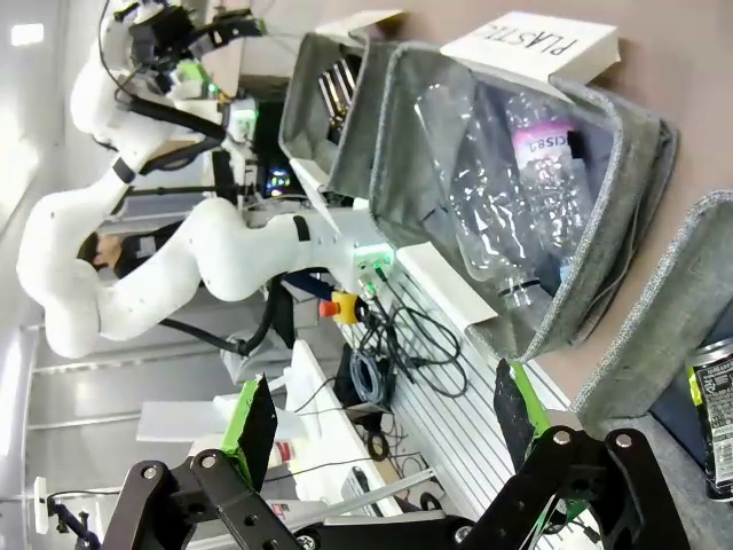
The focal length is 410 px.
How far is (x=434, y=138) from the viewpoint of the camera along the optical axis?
1.537ft

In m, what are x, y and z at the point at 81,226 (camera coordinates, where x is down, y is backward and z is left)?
(-0.092, -0.567, 0.463)

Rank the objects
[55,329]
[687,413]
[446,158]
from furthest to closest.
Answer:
[55,329] > [446,158] > [687,413]

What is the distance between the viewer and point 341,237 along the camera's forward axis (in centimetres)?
81.8

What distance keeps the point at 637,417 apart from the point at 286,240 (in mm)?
632

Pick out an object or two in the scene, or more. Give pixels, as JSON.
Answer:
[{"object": "black can", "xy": [716, 414]}]

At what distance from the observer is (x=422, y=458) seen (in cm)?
86.0

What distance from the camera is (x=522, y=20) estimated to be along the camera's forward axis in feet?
1.00

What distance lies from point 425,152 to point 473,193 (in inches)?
3.19

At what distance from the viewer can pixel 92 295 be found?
2.073 ft

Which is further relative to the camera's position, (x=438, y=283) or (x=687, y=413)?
(x=438, y=283)

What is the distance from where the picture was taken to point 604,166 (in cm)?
31.1

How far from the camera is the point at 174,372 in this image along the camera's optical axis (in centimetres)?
278.2

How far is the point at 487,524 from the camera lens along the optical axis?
7.1 cm

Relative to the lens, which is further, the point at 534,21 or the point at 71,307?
the point at 71,307

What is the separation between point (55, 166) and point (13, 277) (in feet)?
6.37

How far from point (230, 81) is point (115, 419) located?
2225mm

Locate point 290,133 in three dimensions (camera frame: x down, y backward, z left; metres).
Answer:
(-0.279, -0.741, 0.142)
